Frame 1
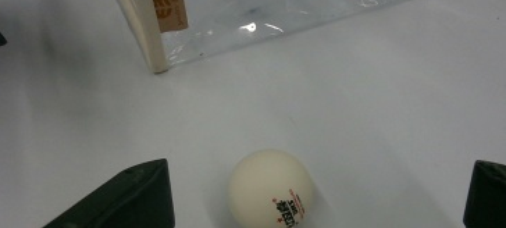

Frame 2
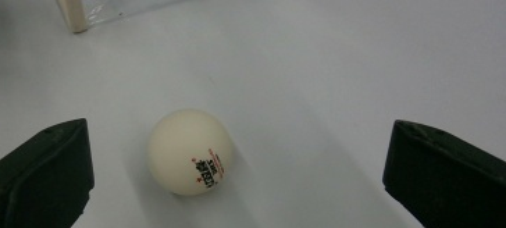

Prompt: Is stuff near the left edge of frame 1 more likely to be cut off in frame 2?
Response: Yes

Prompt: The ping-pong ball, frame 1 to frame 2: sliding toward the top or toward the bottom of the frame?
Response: Toward the top

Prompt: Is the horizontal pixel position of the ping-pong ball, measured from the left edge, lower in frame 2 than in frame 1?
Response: Yes

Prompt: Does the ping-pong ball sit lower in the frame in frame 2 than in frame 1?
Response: No

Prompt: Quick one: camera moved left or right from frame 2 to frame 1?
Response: Left

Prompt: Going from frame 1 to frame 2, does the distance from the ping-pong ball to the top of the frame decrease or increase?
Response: Decrease

